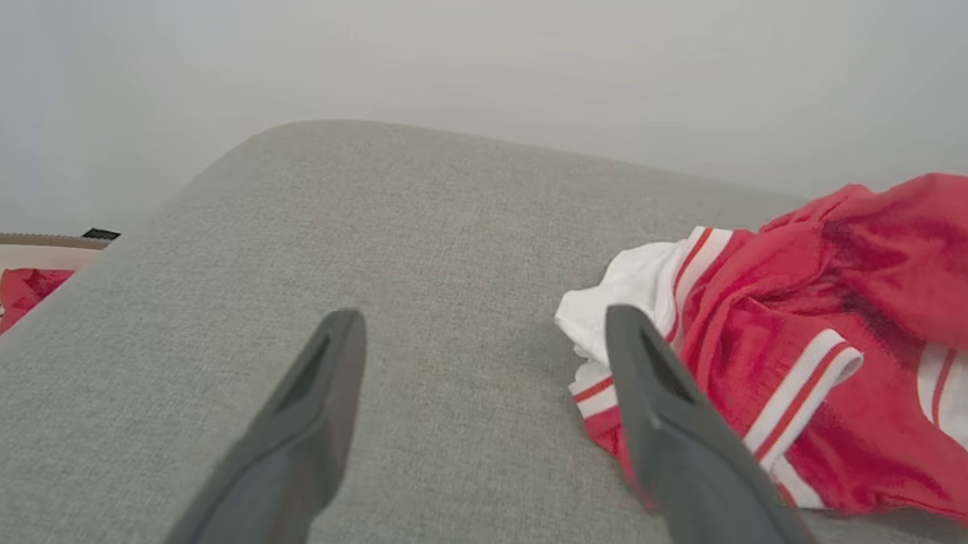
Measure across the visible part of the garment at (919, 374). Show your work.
Real span ≈ 13.6 cm
Edge pixels: (918, 507), (921, 178)
Span in pixels = √((921 − 918)² + (507 − 178)²) = 329 px
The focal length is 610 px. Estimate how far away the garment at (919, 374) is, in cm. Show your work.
Depth = focal length × real span ÷ span in pixels = 610 × 13.6 ÷ 329 = 25.2 cm
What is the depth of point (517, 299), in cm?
32.7
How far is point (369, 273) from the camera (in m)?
0.34
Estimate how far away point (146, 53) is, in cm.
73.8
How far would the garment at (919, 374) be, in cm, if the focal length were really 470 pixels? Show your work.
Depth = focal length × real span ÷ span in pixels = 470 × 13.6 ÷ 329 = 19.4 cm
